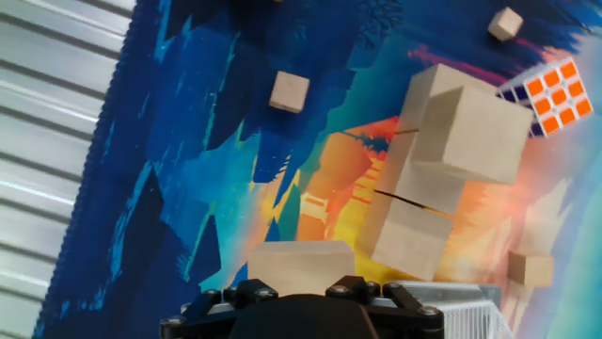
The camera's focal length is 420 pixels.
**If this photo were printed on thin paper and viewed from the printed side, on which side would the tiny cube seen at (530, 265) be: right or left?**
right

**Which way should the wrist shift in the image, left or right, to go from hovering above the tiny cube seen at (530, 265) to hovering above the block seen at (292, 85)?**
left

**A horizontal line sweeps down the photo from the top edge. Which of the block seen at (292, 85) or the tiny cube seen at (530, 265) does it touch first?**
the block

